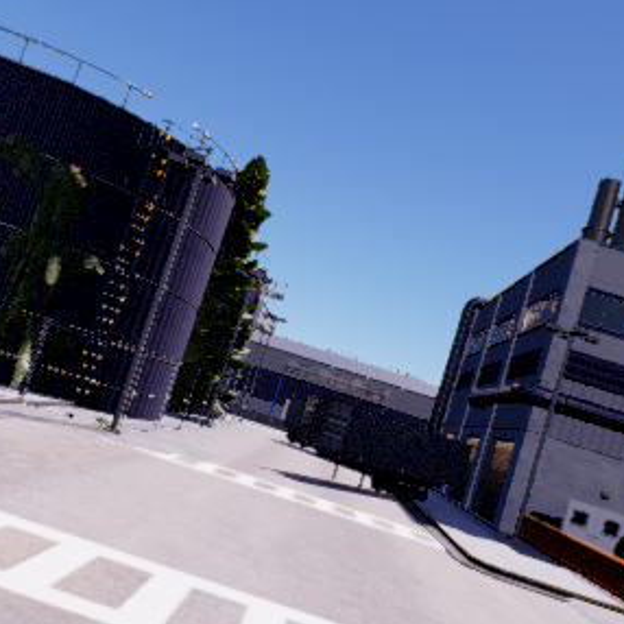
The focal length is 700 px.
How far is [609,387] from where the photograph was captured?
34281mm

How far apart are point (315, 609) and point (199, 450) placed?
690 inches

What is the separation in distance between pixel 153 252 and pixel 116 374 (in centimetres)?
559

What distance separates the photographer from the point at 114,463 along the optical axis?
59.9 ft

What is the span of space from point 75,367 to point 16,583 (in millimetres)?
21893

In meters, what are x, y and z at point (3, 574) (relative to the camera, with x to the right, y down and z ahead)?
(-3.56, 3.05, 7.87)

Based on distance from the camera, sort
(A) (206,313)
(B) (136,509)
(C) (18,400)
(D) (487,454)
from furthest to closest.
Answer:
(A) (206,313), (D) (487,454), (C) (18,400), (B) (136,509)

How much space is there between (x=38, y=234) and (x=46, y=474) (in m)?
15.6

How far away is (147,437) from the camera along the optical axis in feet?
84.9

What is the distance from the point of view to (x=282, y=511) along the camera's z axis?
62.8 ft

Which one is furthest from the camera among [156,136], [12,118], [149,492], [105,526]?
[156,136]

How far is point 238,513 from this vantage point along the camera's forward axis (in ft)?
54.6

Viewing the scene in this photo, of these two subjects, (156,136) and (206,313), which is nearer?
(156,136)

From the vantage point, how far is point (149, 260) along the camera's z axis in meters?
30.7

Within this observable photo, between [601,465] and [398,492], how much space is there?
988 centimetres

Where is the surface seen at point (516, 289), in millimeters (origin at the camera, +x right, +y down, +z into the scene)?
(13665, -1403, 47108)

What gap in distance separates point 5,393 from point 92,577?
17.2 metres

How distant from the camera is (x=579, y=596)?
63.5ft

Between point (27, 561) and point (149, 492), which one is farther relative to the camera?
point (149, 492)

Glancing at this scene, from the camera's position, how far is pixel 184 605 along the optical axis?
879cm

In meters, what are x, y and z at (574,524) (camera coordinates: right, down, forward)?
(12.70, 10.37, 33.40)

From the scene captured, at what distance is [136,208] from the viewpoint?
29819 mm

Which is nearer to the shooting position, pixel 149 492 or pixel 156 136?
pixel 149 492
